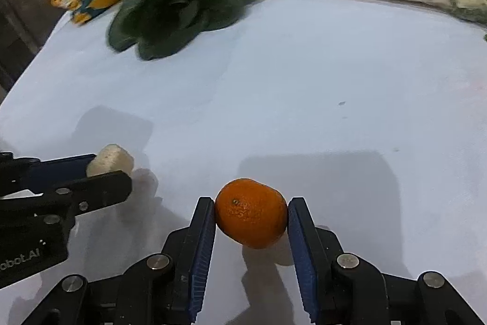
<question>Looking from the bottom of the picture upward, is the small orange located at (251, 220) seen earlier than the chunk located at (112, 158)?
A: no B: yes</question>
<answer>B</answer>
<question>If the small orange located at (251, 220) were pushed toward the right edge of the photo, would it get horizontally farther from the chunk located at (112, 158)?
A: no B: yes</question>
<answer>B</answer>
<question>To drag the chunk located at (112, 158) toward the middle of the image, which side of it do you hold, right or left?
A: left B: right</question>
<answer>B</answer>
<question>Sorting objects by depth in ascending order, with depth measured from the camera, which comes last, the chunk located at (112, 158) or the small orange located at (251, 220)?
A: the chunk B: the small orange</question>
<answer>A</answer>
